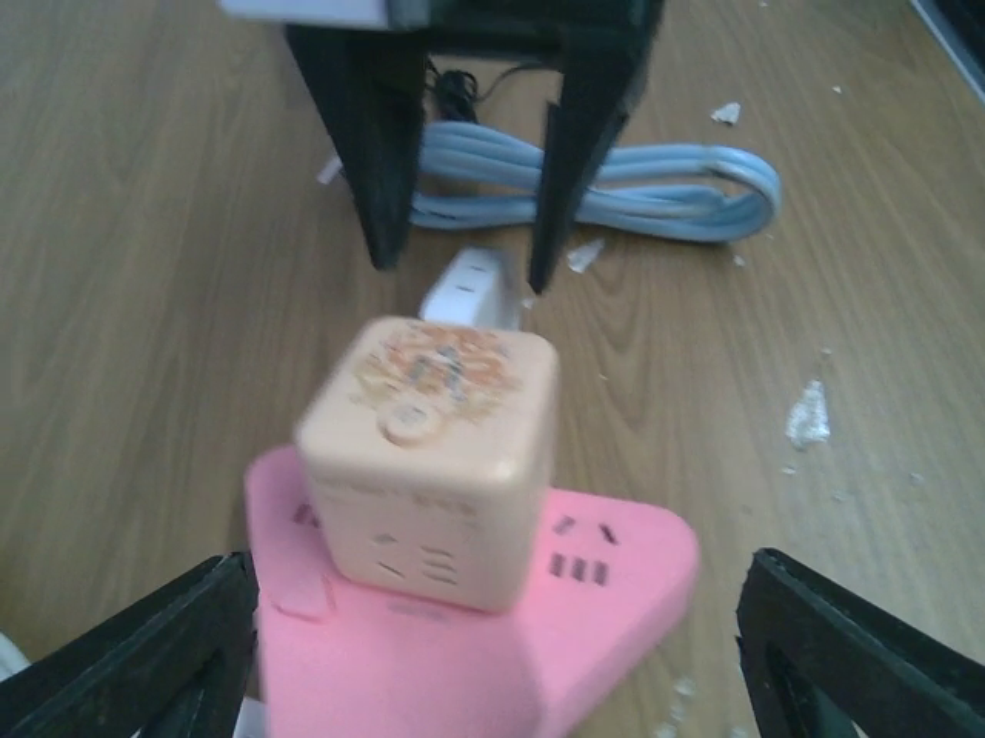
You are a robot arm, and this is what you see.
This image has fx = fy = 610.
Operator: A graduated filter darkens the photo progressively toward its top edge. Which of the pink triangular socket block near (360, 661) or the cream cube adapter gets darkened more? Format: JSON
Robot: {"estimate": "the cream cube adapter"}
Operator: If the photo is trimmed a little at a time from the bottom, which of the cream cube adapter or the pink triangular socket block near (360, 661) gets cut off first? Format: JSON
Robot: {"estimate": "the pink triangular socket block"}
